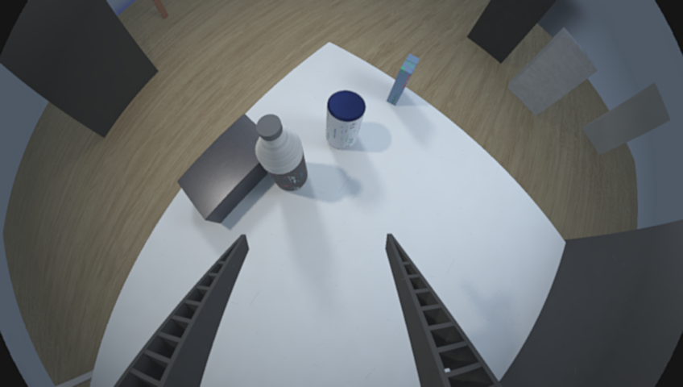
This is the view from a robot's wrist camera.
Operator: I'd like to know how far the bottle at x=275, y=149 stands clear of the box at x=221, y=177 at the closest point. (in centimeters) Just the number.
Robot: 0.6
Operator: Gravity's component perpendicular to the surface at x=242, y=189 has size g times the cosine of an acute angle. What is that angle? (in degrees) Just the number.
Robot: 90
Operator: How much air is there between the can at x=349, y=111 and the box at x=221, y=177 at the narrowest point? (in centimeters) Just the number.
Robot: 9.7
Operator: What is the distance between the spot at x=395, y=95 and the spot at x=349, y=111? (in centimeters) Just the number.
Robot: 18.0
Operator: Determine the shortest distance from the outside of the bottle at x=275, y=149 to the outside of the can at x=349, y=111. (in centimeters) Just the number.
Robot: 7.0
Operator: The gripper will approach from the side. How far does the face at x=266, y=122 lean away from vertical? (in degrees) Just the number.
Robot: 90
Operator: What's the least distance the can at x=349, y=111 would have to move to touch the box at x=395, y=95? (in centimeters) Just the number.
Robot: 11.4
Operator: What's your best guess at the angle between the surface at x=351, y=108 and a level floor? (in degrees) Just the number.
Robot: 0
